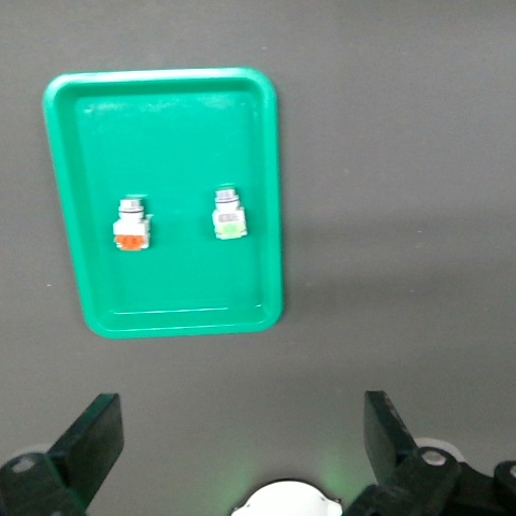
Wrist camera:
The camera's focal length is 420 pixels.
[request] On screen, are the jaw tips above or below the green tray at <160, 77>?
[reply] below
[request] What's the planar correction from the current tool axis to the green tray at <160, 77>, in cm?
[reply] left 11.7cm; up 24.6cm
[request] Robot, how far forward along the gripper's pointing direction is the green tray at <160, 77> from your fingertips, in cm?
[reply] 33.4cm
